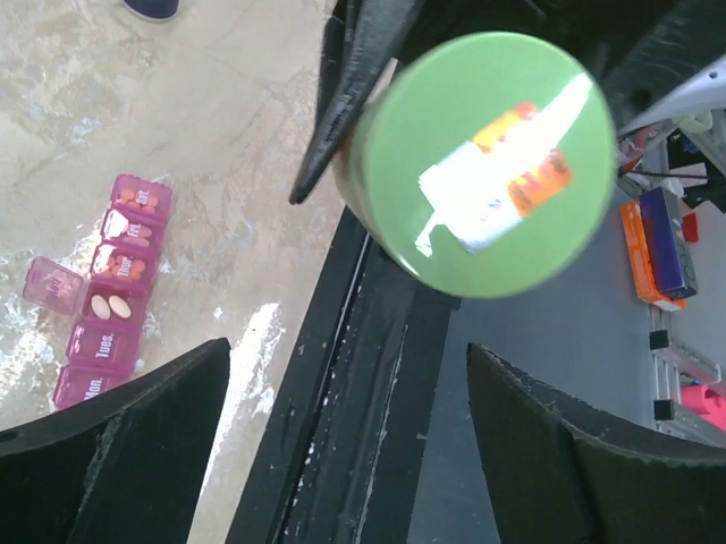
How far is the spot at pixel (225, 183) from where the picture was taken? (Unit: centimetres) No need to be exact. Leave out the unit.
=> 40
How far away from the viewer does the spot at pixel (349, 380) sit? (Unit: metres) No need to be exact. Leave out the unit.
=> 0.40
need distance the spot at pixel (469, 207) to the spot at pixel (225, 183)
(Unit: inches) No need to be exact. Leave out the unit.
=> 14
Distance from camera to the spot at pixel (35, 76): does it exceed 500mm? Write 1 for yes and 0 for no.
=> 0
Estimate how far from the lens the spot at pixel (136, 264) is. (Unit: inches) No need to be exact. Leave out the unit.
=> 12
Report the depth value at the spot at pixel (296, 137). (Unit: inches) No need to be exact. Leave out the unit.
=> 18
